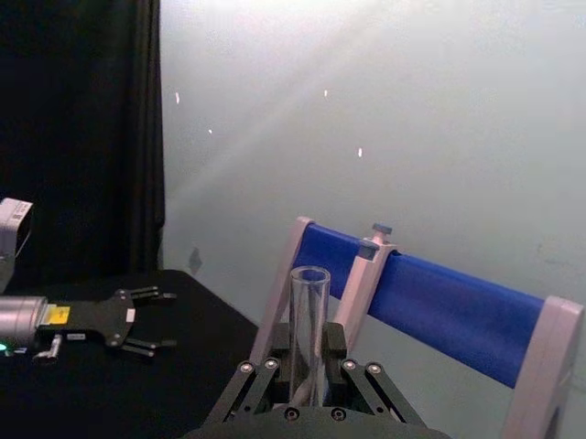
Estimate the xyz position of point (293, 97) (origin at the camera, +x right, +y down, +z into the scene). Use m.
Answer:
(0.004, -0.205, 0.603)

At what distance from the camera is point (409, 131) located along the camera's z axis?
1.468ft

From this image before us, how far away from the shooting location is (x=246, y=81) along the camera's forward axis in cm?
69.8

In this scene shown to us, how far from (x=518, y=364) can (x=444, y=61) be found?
1.059 ft

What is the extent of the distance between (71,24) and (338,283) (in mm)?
916

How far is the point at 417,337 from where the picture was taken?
1.052ft

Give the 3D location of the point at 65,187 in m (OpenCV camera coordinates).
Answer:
(-0.573, -0.081, 0.909)

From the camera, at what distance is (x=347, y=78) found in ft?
1.689

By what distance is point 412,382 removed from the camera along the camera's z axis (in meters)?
0.467

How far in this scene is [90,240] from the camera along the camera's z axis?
3.181 feet

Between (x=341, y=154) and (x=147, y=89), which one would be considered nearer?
(x=341, y=154)

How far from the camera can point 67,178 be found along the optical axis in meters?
0.908

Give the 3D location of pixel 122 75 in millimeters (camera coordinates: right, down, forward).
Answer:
(-446, -383, 947)

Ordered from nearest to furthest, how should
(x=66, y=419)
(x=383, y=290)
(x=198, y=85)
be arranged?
(x=383, y=290)
(x=66, y=419)
(x=198, y=85)

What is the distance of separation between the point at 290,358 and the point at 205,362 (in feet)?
1.630

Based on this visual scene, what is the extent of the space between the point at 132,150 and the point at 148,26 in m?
0.331

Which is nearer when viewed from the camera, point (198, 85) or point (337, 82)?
point (337, 82)

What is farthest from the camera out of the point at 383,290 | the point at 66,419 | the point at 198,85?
the point at 198,85

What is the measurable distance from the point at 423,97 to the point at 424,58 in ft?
0.151

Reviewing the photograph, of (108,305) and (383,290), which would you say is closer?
(383,290)

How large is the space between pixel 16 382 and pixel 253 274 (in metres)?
0.399

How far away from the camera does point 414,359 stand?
1.520 ft

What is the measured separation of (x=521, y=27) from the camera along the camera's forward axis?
1.145ft
